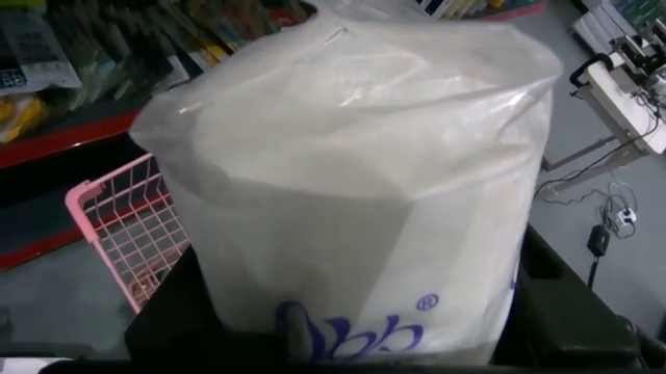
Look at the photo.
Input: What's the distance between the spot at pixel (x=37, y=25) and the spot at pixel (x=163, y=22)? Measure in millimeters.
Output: 256 millimetres.
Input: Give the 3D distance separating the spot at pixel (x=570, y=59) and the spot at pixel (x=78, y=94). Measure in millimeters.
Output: 3287 millimetres.
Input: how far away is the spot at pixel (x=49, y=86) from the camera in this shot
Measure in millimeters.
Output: 619 millimetres.
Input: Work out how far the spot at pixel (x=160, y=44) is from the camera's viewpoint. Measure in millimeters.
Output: 801 millimetres.
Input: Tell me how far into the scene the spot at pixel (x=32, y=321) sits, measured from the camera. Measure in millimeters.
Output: 938 millimetres.
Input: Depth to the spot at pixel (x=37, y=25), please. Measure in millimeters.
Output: 645 millimetres.
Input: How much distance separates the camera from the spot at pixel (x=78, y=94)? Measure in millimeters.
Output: 666 millimetres.
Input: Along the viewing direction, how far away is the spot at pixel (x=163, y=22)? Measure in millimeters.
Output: 834 millimetres.
